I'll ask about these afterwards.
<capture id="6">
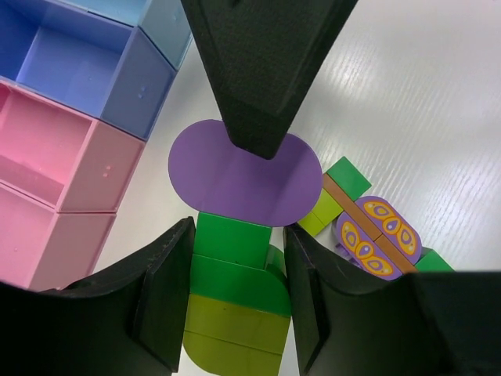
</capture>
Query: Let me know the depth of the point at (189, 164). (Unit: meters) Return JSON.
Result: {"estimate_m": 0.124}
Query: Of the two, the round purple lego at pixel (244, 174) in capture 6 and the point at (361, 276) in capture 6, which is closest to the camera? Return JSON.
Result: {"estimate": "point at (361, 276) in capture 6"}
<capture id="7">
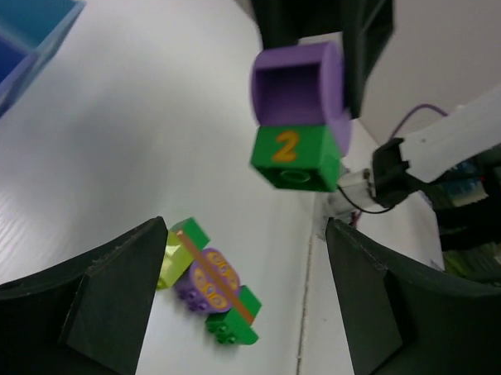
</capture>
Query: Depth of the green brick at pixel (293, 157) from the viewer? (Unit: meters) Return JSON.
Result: {"estimate_m": 0.129}
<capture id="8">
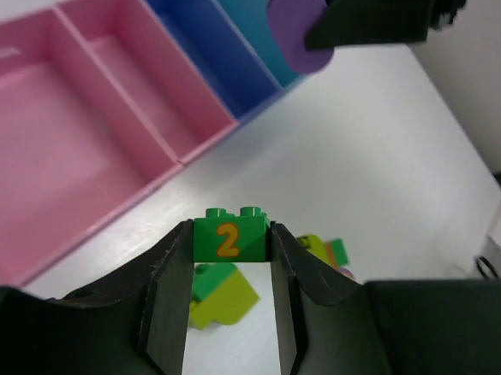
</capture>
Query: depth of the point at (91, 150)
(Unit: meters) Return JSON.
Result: {"estimate_m": 0.317}
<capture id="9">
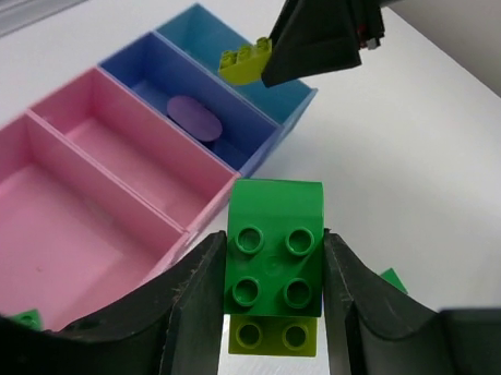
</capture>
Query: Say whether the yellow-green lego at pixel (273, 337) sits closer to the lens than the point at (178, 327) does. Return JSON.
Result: {"estimate": false}
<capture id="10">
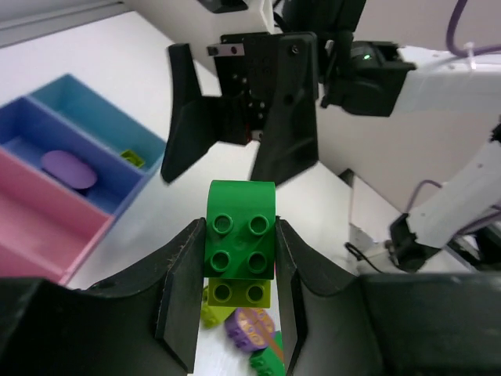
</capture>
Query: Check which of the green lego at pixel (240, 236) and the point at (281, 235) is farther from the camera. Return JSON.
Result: {"estimate": "green lego at pixel (240, 236)"}
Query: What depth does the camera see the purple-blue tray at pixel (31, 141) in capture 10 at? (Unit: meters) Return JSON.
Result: {"estimate_m": 0.392}
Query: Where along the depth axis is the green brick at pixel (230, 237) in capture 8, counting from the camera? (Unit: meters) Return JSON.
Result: {"estimate_m": 0.140}
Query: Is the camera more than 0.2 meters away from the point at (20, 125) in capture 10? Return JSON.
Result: {"estimate": true}
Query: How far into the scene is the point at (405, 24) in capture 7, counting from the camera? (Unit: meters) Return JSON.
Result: {"estimate_m": 0.610}
